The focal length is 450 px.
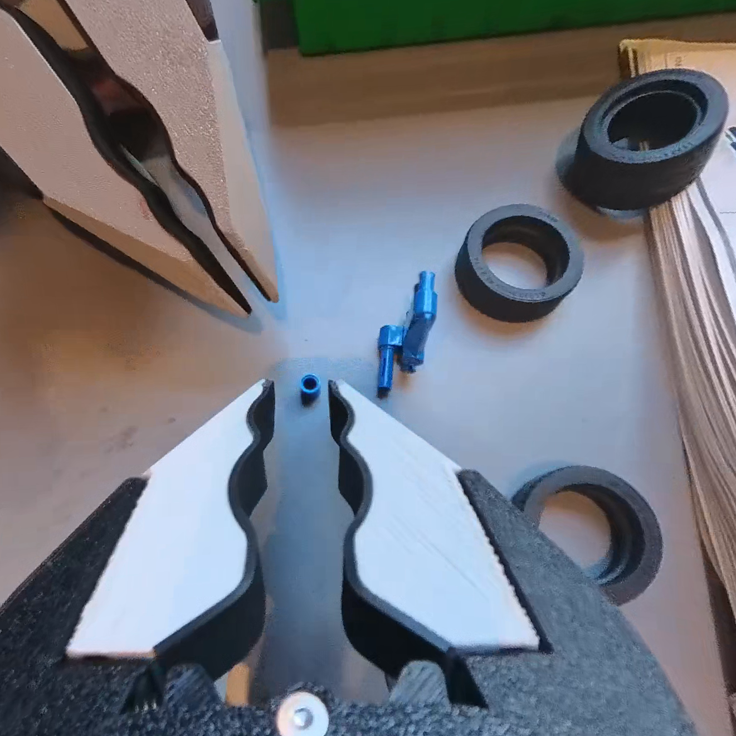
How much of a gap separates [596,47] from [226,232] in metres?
0.211

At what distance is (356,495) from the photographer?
0.103 m

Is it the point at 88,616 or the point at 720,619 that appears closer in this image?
the point at 88,616

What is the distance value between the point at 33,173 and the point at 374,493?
0.410ft

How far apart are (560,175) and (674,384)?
9.8 centimetres

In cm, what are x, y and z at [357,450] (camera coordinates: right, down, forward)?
(-0.3, 2.0, 10.2)

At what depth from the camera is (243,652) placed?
0.215 ft

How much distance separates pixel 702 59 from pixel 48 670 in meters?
0.299

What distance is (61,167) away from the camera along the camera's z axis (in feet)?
0.394

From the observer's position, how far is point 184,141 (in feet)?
0.400

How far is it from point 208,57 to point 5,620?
0.129 meters

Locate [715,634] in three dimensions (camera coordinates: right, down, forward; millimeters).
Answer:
(108, 85, 146)

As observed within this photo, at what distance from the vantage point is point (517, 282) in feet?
0.629

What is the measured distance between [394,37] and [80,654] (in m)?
0.263

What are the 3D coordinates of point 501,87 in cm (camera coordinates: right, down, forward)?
(5.6, -12.2, 23.3)

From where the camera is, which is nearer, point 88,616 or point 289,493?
point 88,616

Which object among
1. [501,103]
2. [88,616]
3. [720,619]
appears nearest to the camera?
[88,616]

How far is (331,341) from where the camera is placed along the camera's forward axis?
17.5 cm

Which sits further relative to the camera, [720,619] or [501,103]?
[501,103]

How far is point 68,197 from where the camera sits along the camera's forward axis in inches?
4.82

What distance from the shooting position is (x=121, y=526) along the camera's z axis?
73 mm

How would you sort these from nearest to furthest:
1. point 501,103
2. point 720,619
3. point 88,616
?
1. point 88,616
2. point 720,619
3. point 501,103

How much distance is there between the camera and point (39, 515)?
0.137 metres
